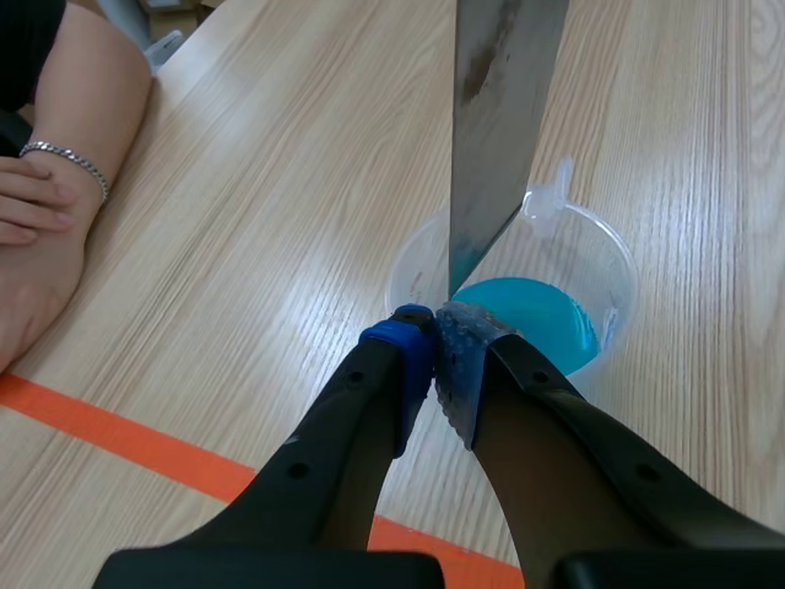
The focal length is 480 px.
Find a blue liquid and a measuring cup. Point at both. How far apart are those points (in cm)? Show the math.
Blue liquid: at (530, 306), depth ≈ 24.6 cm
Measuring cup: at (557, 244), depth ≈ 21.6 cm
Difference across the image ≈ 2.8 cm
Depth difference = 24.6 - 21.6 = 3.0 cm
Distance = sqrt(difference across the image^2 + depth difference^2) = sqrt(2.8^2 + 3.0^2) = 4.1 cm
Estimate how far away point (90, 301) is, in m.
0.353
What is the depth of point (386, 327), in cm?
10.8
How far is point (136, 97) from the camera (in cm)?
47.1
